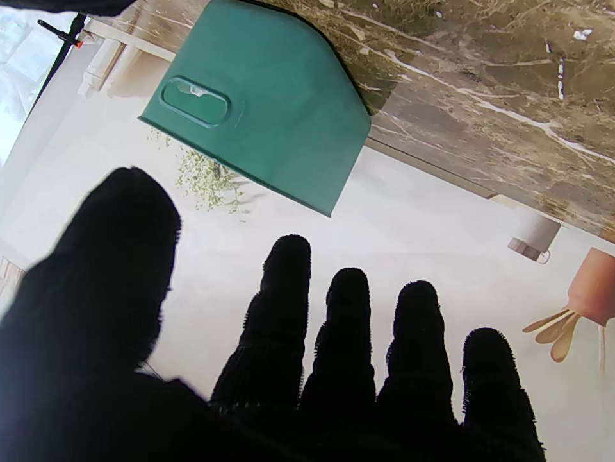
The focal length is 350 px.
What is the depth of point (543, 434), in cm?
50.8
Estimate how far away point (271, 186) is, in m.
0.33
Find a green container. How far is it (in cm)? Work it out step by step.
Location: (256, 101)
Edges: (233, 169), (310, 26)
Size in pixels = √((310 − 233)² + (169 − 26)²) = 162 px
Actual size ≈ 14.3 cm
Distance from the camera = focal length × actual size ÷ size in pixels = 350 × 14.3 ÷ 162 = 30.9 cm
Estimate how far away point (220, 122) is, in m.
0.30
